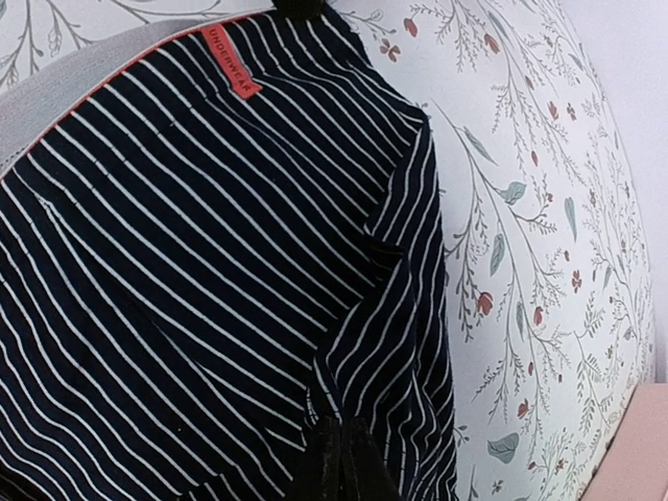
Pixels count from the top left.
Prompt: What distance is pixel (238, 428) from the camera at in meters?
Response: 0.09 metres.

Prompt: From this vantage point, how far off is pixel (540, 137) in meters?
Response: 0.20 metres.

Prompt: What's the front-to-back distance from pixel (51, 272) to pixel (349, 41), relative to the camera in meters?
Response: 0.05 metres.

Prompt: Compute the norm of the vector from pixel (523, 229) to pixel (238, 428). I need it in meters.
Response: 0.17 metres.

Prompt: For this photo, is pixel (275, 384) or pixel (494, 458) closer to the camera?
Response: Pixel (275, 384).

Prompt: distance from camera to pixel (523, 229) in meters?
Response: 0.18 metres.

